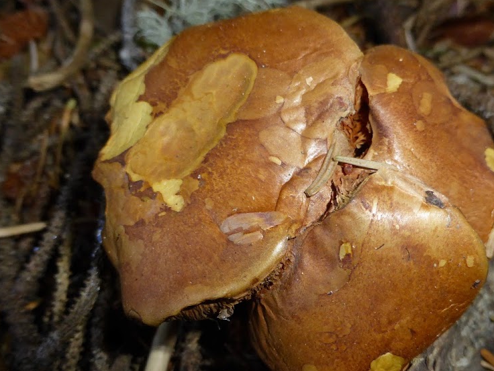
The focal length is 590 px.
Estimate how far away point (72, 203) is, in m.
0.164
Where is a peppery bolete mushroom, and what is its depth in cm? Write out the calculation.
Location: (299, 197)
Edge pixels: (116, 91), (474, 294)
Size in the image = √((474 - 116)² + (294 - 91)²) = 412 px
Real size ≈ 8.3 cm
Distance from the camera = focal length · real size / size in the image = 590 · 8.3 / 412 = 11.9 cm
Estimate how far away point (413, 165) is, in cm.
11.8
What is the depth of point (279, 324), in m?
0.118
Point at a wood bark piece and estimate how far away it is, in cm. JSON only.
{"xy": [460, 369], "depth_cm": 14.7}
